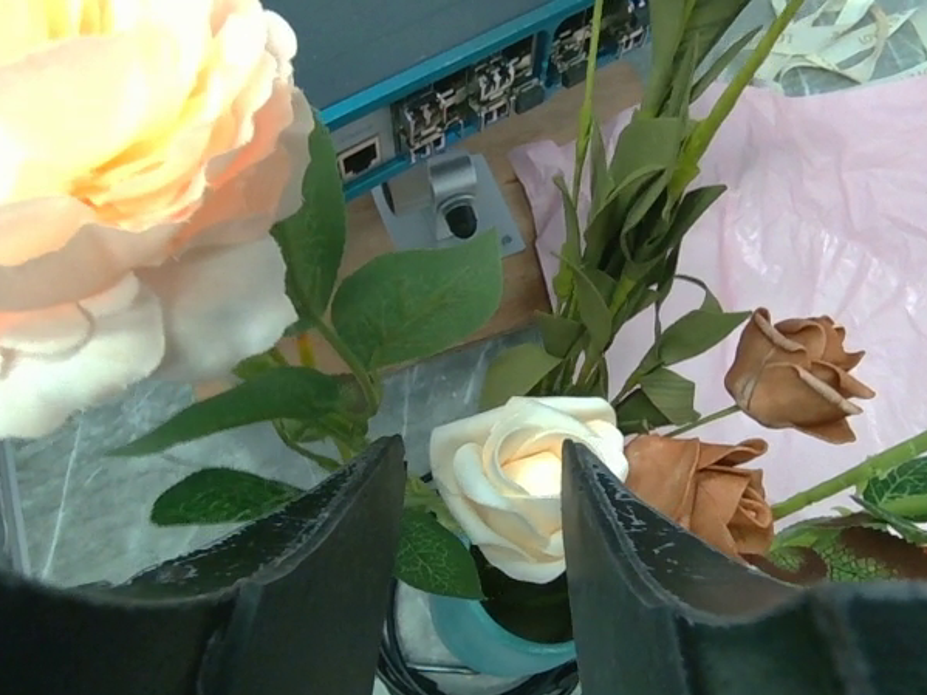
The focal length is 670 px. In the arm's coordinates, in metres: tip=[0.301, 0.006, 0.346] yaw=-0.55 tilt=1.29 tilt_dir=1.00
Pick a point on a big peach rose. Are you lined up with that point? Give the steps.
Big peach rose: pixel (41, 172)
Spot straight below the gripper: (463, 593)
Error right in the image ≈ -0.049 m
Error up in the image ≈ 0.003 m
Image right, in the arm's axes = (cos(yaw), sin(yaw)) = (cos(-0.55), sin(-0.55)) = (0.853, -0.523)
Image up, in the arm's axes = (-sin(yaw), cos(yaw)) = (0.523, 0.853)
Move = error right · image right + error up · image up = -0.049 · (0.853, -0.523) + 0.003 · (0.523, 0.853) = (-0.040, 0.028) m
Goal = tip + move = (0.301, 0.006) + (-0.040, 0.028) = (0.261, 0.034) m
Length of the move = √((-0.040)² + 0.028²) = 0.049 m
Lined up (within 0.02 m)? 0.049 ≥ 0.02, so no
